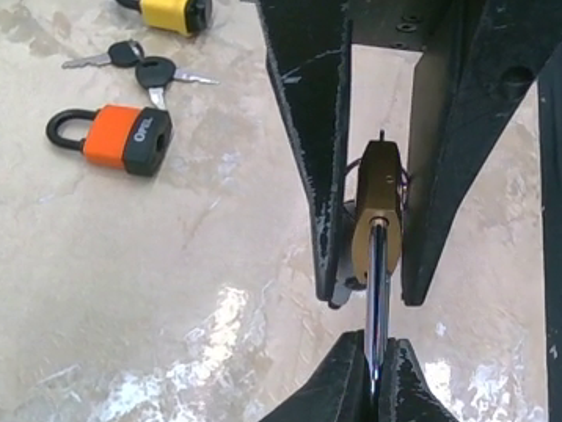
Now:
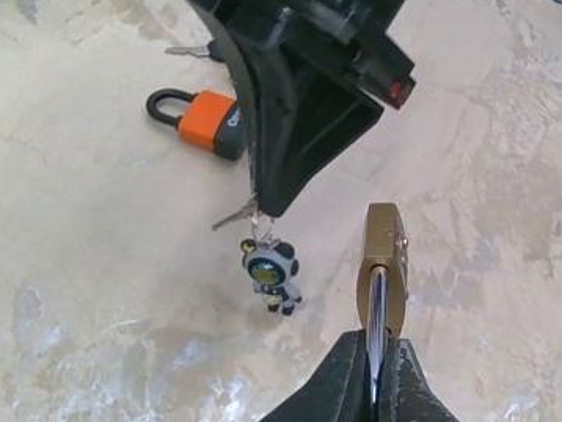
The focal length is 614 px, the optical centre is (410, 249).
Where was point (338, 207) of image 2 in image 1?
[270, 207]
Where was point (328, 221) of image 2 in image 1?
[261, 225]
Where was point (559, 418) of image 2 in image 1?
[531, 394]
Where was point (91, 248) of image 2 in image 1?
[7, 301]
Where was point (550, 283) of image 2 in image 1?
[510, 249]
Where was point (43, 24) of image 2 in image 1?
out of view
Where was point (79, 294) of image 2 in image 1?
out of view
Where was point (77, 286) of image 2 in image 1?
out of view
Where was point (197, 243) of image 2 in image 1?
[120, 275]
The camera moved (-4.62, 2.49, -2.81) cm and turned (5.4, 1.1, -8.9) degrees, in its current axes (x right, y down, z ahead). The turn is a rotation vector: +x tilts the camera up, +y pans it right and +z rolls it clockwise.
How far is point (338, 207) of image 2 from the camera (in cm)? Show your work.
Same point in image 1: (270, 207)
Lens distortion: small
With the camera's turn undone = (270, 207) rotated by (-5.4, -1.1, 8.9) degrees = (262, 243)
Disparity in x = 262 - 338 = -76 px
Pixels from centre = 262 - 410 = -148 px
Depth = (focal length * move right - pixels from centre * move ahead) / disparity = (614 * (-4.62) - (-148) * (-2.81)) / (-76) = (-2836.68 - 415.88) / (-76) = -3252.56 / (-76) = 42.8 cm
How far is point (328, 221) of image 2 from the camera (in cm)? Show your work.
Same point in image 1: (261, 225)
Lens distortion: small
With the camera's turn undone = (261, 225) rotated by (-5.4, -1.1, 8.9) degrees = (250, 259)
Disparity in x = 250 - 328 = -78 px
Pixels from centre = 250 - 410 = -160 px
Depth = (focal length * move right - pixels from centre * move ahead) / disparity = (614 * (-4.62) - (-160) * (-2.81)) / (-78) = (-2836.68 - 449.6) / (-78) = -3286.28 / (-78) = 42.1 cm
